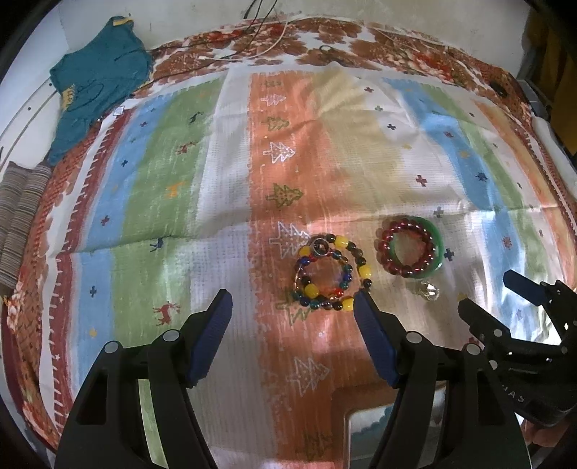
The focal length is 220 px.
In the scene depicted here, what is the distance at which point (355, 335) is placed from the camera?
0.19m

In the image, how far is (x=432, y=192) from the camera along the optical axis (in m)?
0.25

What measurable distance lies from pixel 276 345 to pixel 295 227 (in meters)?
0.12

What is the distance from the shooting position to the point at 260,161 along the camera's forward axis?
273 mm

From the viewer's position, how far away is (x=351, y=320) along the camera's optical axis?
0.652ft

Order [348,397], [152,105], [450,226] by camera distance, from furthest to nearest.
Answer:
[152,105], [450,226], [348,397]

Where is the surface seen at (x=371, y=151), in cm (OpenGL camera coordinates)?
(11.1, 12.1, -28.0)

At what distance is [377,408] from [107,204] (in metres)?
0.41

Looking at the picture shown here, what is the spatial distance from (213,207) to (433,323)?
28.0 cm

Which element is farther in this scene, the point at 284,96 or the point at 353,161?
the point at 284,96

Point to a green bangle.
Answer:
(435, 249)

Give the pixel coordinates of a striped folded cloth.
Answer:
[18, 217]

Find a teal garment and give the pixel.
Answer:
[97, 87]

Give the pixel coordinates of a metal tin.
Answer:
[368,429]

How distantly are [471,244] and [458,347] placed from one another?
0.13 metres

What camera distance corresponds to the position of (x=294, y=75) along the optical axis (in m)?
0.37

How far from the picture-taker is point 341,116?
1.037 ft

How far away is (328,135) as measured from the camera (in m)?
0.29

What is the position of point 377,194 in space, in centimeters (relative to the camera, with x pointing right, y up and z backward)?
(10.2, 5.2, -24.7)

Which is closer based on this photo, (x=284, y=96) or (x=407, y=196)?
(x=407, y=196)

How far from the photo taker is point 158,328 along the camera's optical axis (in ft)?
0.61

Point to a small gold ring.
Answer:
(429, 290)

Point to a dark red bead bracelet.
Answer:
[406, 249]
